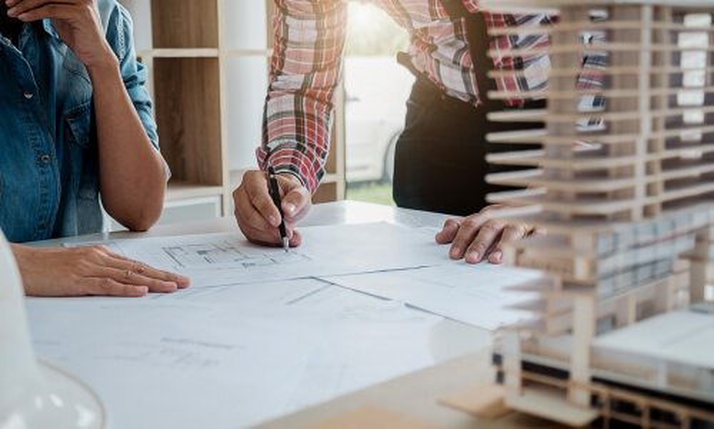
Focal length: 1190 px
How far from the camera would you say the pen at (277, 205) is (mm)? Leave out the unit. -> 1716
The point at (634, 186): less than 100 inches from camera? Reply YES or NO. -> YES.
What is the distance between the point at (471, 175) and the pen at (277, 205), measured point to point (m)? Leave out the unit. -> 0.419
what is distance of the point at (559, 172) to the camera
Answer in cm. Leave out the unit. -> 101.0
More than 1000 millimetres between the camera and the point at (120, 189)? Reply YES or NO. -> YES.
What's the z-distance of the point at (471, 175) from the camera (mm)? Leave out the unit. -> 1996
